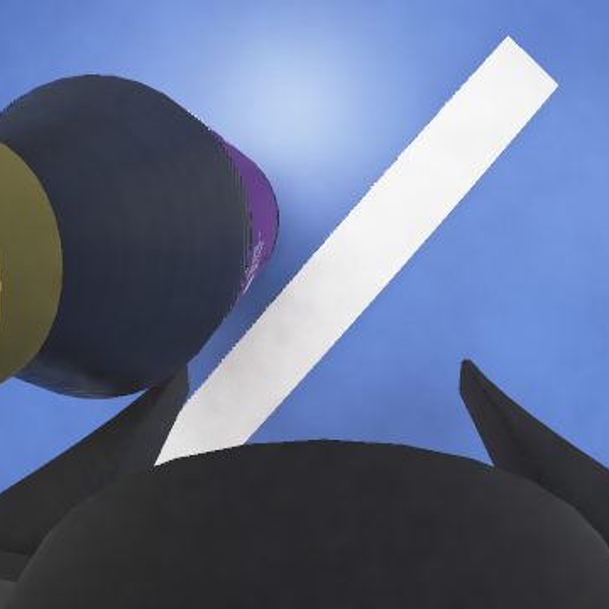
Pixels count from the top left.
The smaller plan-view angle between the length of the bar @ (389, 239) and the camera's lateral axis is 49°.
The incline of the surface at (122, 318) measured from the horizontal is 64°.
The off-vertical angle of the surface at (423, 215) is 90°.
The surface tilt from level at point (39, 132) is 64°.
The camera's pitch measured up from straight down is 10°.
